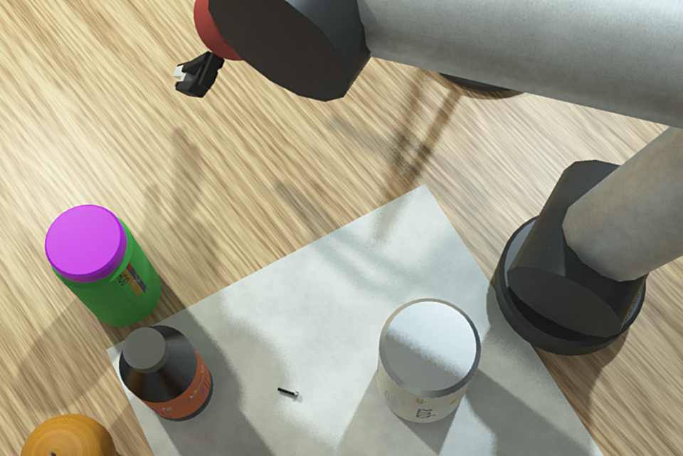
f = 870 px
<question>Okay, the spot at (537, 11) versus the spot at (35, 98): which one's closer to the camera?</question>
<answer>the spot at (537, 11)</answer>
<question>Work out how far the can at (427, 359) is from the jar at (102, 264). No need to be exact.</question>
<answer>25 cm</answer>
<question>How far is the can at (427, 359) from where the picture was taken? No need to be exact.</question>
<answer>63 cm</answer>
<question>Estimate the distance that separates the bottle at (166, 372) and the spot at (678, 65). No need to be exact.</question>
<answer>40 cm</answer>
